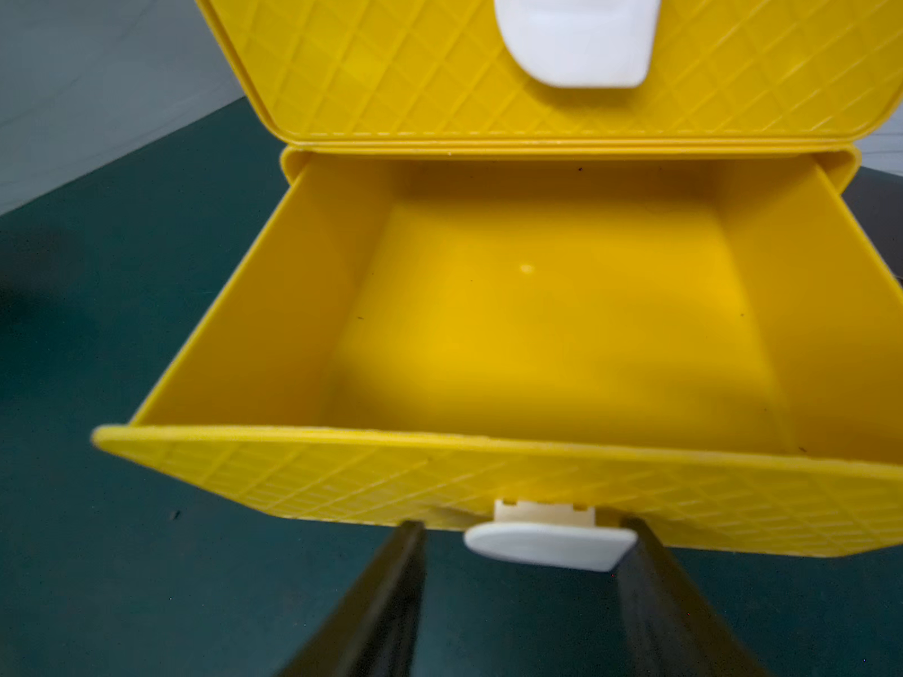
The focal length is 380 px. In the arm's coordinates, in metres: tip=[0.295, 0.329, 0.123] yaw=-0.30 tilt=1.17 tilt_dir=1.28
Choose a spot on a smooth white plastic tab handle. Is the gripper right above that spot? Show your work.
Smooth white plastic tab handle: pixel (547, 545)
Where the gripper would land: (526, 552)
Offset right in the picture ≈ 0.005 m
Offset up in the picture ≈ 0.001 m
Picture right, in the arm's axes = (cos(yaw), sin(yaw)) = (cos(-0.30), sin(-0.30)) = (0.955, -0.296)
Picture up, in the arm's axes = (-sin(yaw), cos(yaw)) = (0.296, 0.955)
Move = offset right · picture right + offset up · picture up = 0.005 · (0.955, -0.296) + 0.001 · (0.296, 0.955) = (0.005, -0.001) m
Target = tip + move = (0.295, 0.329) + (0.005, -0.001) = (0.300, 0.328) m
Distance to move = √(0.005² + (-0.001)²) = 0.005 m
Lined up (within 0.02 m)? 0.005 < 0.02, so yes
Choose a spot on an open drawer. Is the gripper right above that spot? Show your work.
Open drawer: pixel (544, 328)
Where the gripper would land: (526, 552)
Offset right in the picture ≈ 0.011 m
Offset up in the picture ≈ 0.090 m
Picture right, in the arm's axes = (cos(yaw), sin(yaw)) = (cos(-0.30), sin(-0.30)) = (0.955, -0.296)
Picture up, in the arm's axes = (-sin(yaw), cos(yaw)) = (0.296, 0.955)
Move = offset right · picture right + offset up · picture up = 0.011 · (0.955, -0.296) + 0.090 · (0.296, 0.955) = (0.037, 0.083) m
Target = tip + move = (0.295, 0.329) + (0.037, 0.083) = (0.332, 0.412) m
Distance to move = √(0.037² + 0.083²) = 0.091 m
Lined up (within 0.02 m)? 0.091 ≥ 0.02, so no
